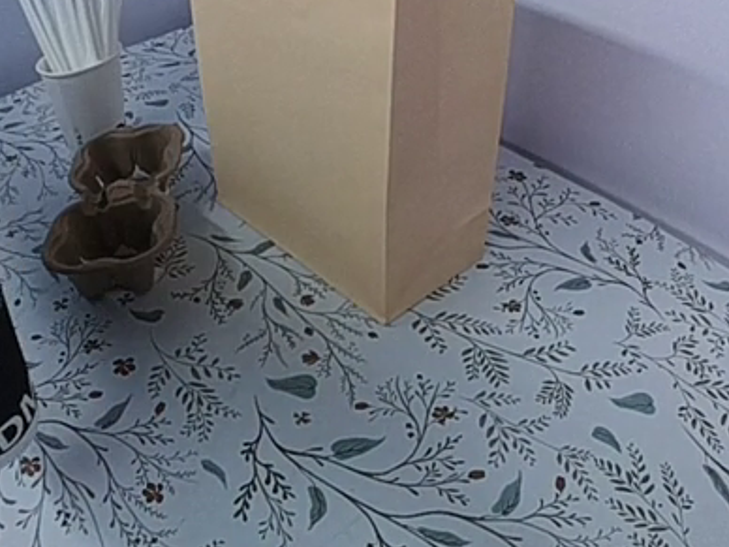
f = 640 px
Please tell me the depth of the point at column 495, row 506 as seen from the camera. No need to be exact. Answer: 341 mm.
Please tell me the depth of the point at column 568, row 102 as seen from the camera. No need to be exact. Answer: 594 mm.
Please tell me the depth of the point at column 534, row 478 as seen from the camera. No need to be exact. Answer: 353 mm.
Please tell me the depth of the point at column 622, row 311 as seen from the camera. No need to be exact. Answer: 459 mm.
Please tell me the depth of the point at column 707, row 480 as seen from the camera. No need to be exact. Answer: 345 mm.
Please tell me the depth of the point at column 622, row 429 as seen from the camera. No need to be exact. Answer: 377 mm.
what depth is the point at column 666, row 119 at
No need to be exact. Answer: 522 mm.
